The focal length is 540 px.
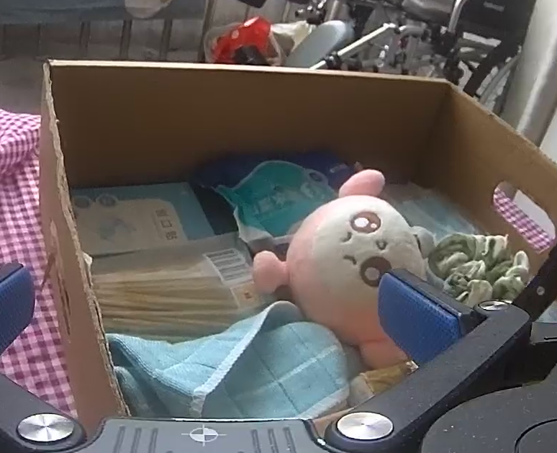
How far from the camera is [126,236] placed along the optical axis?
0.344 metres

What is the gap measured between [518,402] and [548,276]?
9.21 inches

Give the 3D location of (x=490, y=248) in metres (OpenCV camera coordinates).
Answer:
(0.161, 0.021, 0.388)

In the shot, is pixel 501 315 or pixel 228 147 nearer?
pixel 501 315

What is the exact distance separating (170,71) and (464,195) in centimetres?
29.6

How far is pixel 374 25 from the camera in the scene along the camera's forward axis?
1.412m

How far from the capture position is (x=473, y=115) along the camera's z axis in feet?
1.544

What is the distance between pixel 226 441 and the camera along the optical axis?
6.5 cm

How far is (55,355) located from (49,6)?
1.557 meters

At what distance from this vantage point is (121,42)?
5.720 ft

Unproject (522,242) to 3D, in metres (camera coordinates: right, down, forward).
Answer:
(0.213, 0.020, 0.439)

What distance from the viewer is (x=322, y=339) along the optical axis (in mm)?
310

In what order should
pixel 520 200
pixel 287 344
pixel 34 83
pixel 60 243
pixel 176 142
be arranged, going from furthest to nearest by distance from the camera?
pixel 34 83 → pixel 520 200 → pixel 176 142 → pixel 287 344 → pixel 60 243

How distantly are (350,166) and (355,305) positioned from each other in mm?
199

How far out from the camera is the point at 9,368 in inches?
10.46

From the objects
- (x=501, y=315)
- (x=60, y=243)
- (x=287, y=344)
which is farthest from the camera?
(x=287, y=344)

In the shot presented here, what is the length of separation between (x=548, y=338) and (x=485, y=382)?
0.065 feet

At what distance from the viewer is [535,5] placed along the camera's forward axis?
46.17 inches

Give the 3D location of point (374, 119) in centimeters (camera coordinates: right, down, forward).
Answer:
(8.6, -9.3, 46.8)

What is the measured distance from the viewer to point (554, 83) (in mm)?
1096

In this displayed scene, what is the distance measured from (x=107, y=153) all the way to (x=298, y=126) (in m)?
0.156

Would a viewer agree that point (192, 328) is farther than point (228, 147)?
No

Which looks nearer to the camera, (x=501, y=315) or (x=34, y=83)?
(x=501, y=315)
